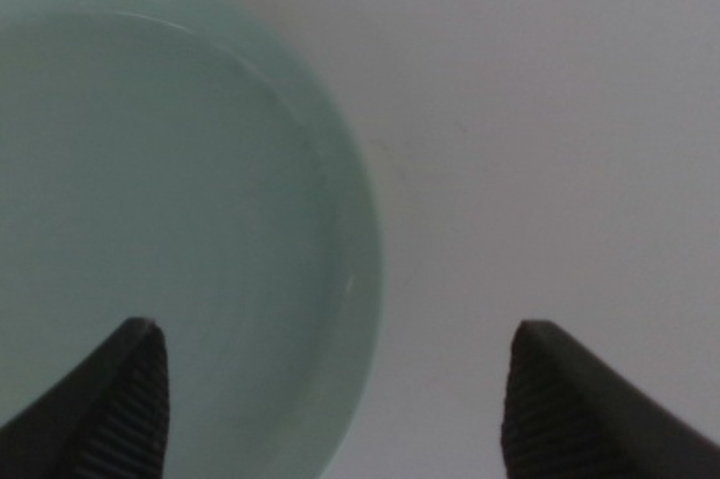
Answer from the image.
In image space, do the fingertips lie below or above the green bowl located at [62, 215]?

below

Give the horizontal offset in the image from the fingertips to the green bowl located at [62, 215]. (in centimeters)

left 8.0 centimeters

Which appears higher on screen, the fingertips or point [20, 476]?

the fingertips

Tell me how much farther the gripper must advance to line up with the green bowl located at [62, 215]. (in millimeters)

about 126 millimeters

